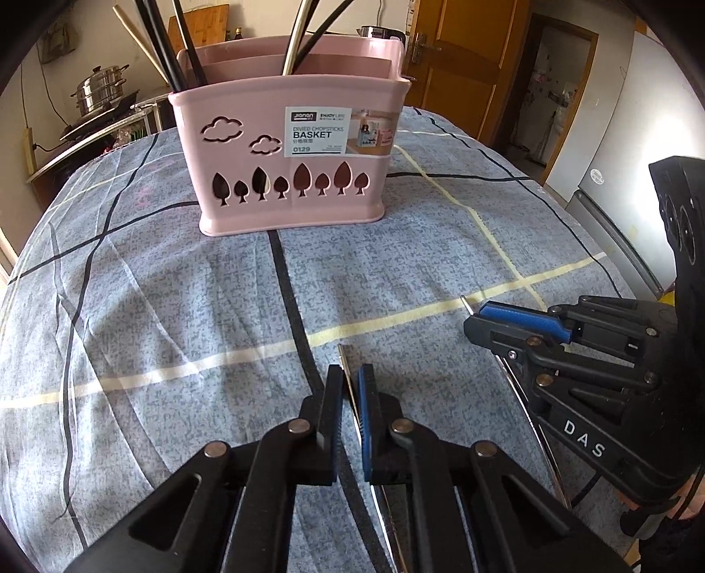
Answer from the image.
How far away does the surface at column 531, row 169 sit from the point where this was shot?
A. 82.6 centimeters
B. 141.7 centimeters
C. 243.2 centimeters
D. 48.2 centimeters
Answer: C.
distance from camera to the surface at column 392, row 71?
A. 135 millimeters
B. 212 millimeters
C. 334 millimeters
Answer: A.
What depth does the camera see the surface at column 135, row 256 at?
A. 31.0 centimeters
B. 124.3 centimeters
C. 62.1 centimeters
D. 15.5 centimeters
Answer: D.
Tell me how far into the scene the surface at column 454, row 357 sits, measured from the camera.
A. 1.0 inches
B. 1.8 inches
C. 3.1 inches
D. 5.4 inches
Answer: D.
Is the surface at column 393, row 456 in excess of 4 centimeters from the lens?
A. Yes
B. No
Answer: A.
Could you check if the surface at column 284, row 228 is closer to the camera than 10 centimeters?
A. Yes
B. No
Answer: B.
